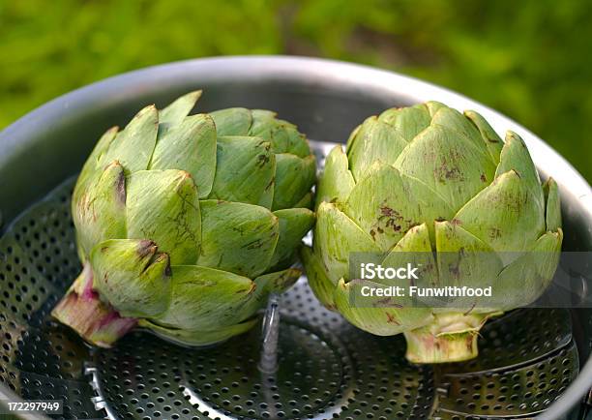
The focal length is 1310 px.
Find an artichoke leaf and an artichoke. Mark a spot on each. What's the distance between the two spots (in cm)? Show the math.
Artichoke leaf: pixel (198, 335), depth ~ 51.7 cm
Artichoke: pixel (188, 224), depth ~ 47.9 cm
Offset across the image ~ 4.4 cm
Depth offset = 51.7 - 47.9 = 3.8 cm
Straight-line distance = sqrt(offset across the image**2 + depth offset**2) = sqrt(4.4**2 + 3.8**2) = 5.8 cm
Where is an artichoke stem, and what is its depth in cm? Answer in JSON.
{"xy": [445, 339], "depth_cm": 50.8}
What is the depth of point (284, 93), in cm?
61.5
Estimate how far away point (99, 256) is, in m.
0.489
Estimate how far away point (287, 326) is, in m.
0.563
